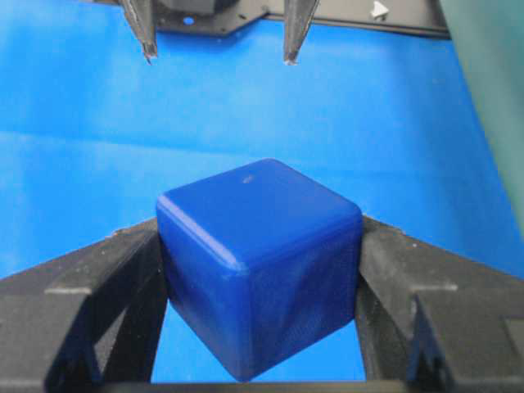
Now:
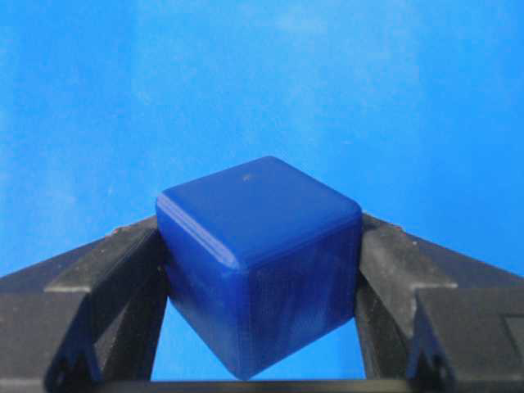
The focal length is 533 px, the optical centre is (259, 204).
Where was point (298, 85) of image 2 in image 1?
hidden
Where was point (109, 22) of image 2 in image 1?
[99, 191]
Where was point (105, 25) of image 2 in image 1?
[96, 193]
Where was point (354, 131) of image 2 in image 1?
hidden
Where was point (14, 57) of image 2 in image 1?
[40, 209]
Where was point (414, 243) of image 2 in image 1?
on the gripper
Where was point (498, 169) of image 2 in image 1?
hidden
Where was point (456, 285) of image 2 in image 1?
on the gripper
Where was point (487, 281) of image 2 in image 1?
on the gripper
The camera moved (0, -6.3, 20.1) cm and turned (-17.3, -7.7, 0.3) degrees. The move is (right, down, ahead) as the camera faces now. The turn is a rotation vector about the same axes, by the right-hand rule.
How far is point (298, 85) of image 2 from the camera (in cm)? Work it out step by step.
In image 1: hidden, so can't triangulate
Estimated depth ≈ 30.0 cm
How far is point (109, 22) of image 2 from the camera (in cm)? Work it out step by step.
In image 1: (99, 191)
Lens distortion: small
Without the rotation = (99, 191) rotated by (17.3, 7.7, -0.3) degrees = (168, 27)
Parallax in x = 168 - 109 = 59 px
Pixels from centre = 168 - 259 = -91 px
Depth = (focal length * move right - pixels from centre * move ahead) / parallax = (533 * 0 - (-91) * 20.1) / 59 = (0 - (-1829.1)) / 59 = 1829.1 / 59 = 31.0 cm
